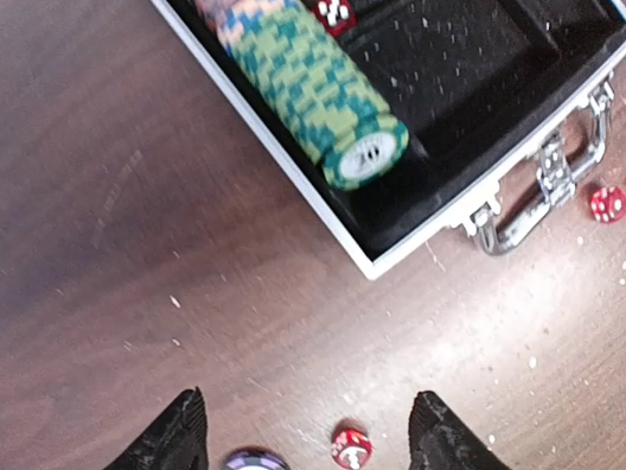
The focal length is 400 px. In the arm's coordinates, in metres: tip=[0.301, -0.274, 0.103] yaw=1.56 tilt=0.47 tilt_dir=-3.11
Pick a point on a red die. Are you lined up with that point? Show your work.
Red die: pixel (333, 11)
Going straight down, the gripper lands at: (310, 324)
Error right in the picture ≈ 0.010 m
Error up in the picture ≈ 0.146 m
Picture right, in the arm's axes = (cos(yaw), sin(yaw)) = (cos(1.56), sin(1.56)) = (0.011, 1.000)
Picture up, in the arm's axes = (-sin(yaw), cos(yaw)) = (-1.000, 0.011)
Move = error right · picture right + error up · picture up = 0.010 · (0.011, 1.000) + 0.146 · (-1.000, 0.011) = (-0.146, 0.012) m
Goal = tip + move = (0.301, -0.274) + (-0.146, 0.012) = (0.155, -0.262) m
Length of the move = √((-0.146)² + 0.012²) = 0.146 m
Lined up (within 0.02 m)? 0.146 ≥ 0.02, so no
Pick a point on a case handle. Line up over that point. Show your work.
Case handle: pixel (557, 177)
Going straight down, the gripper lands at: (310, 324)
Error right in the picture ≈ 0.121 m
Error up in the picture ≈ 0.071 m
Picture right, in the arm's axes = (cos(yaw), sin(yaw)) = (cos(1.56), sin(1.56)) = (0.011, 1.000)
Picture up, in the arm's axes = (-sin(yaw), cos(yaw)) = (-1.000, 0.011)
Move = error right · picture right + error up · picture up = 0.121 · (0.011, 1.000) + 0.071 · (-1.000, 0.011) = (-0.070, 0.122) m
Goal = tip + move = (0.301, -0.274) + (-0.070, 0.122) = (0.231, -0.152) m
Length of the move = √((-0.070)² + 0.122²) = 0.141 m
Lined up to begin with (within 0.02 m)? 0.141 ≥ 0.02, so no
